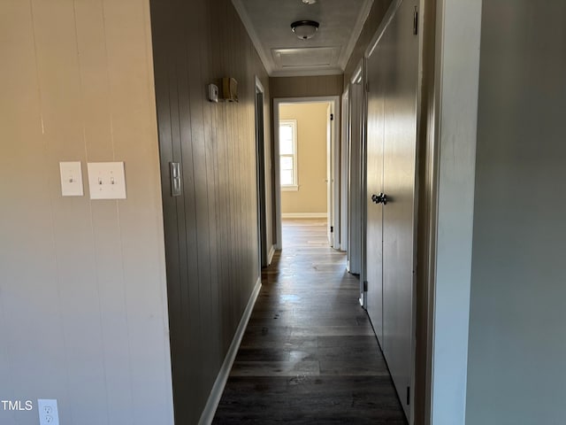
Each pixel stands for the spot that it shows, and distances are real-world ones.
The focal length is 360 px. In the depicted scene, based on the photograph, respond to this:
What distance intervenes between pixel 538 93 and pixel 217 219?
1.52 meters

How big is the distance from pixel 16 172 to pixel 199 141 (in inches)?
27.6

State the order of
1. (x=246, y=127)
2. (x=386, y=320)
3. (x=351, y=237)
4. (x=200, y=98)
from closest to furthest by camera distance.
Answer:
1. (x=200, y=98)
2. (x=386, y=320)
3. (x=246, y=127)
4. (x=351, y=237)

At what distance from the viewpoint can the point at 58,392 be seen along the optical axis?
4.45 ft

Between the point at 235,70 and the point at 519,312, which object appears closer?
the point at 519,312

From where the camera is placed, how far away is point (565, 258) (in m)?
1.28

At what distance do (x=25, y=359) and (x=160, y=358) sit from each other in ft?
1.75

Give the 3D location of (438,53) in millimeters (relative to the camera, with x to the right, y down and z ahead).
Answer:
(534, -546, 1231)

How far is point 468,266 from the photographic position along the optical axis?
1285 millimetres

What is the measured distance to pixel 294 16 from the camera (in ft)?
9.59

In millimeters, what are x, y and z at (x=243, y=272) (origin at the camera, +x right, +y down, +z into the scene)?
(-306, 464, 2781)

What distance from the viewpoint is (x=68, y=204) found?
1.26 meters

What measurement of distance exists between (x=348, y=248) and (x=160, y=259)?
304 centimetres

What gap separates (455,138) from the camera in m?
1.24

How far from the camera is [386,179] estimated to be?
7.04ft

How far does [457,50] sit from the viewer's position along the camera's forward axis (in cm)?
120

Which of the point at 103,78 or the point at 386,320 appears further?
the point at 386,320

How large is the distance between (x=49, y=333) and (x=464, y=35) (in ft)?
5.93

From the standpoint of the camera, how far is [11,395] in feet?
4.52

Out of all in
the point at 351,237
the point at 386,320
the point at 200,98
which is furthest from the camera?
the point at 351,237

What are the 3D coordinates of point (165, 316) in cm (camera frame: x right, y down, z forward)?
(-42, 37, 127)

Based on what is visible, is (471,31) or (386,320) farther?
(386,320)

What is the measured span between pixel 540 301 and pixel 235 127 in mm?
1998
